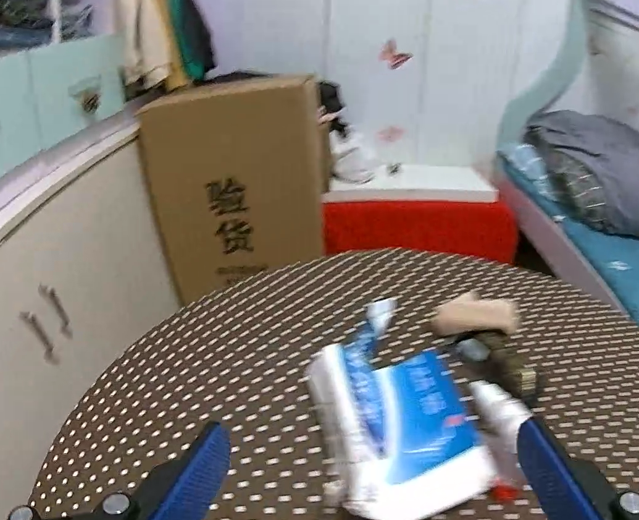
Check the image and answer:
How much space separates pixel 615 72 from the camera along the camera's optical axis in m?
1.244

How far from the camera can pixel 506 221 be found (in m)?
1.361

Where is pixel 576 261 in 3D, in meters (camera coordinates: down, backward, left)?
(-0.022, -0.973, -0.778)

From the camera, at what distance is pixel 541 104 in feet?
4.566

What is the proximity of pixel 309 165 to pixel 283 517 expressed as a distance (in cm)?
85.0

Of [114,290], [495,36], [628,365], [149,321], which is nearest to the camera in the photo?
[628,365]

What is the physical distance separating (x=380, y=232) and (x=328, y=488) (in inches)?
50.01

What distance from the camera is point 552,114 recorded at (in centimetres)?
134.3

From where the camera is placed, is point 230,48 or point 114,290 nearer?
point 114,290

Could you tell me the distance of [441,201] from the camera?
137.6 cm

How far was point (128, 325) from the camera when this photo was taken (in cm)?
85.6

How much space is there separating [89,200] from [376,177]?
3.537ft

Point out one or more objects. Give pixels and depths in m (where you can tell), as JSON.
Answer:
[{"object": "cardboard box", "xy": [234, 185], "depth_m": 0.955}, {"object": "small white bottle", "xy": [499, 413], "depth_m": 0.201}, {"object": "red bench", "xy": [419, 228], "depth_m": 1.397}, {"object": "white cabinet", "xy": [18, 302]}, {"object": "dark crumpled wrapper", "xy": [512, 367], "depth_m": 0.228}]

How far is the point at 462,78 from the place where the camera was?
1.407 meters

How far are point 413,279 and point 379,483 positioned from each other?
21.7cm

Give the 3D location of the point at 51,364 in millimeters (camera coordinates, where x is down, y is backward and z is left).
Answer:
(163, -553, 503)

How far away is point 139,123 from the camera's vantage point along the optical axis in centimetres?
85.7
